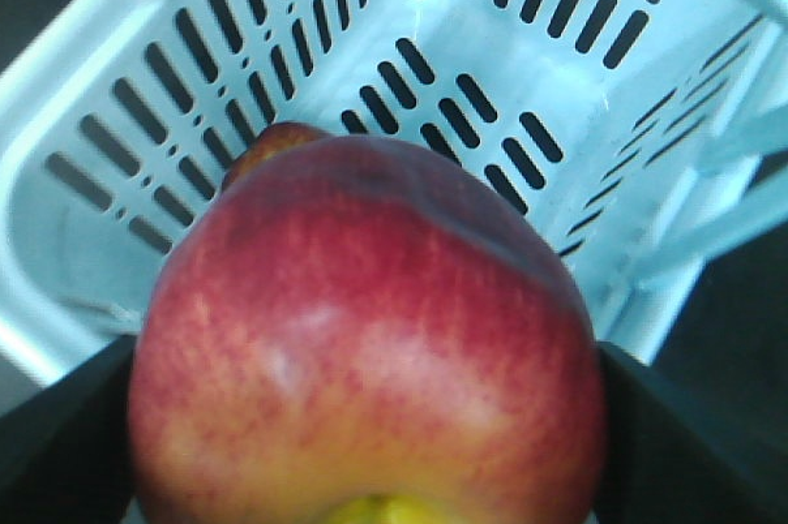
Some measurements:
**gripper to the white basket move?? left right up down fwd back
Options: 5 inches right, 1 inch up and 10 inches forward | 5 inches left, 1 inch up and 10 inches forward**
5 inches right, 1 inch up and 10 inches forward

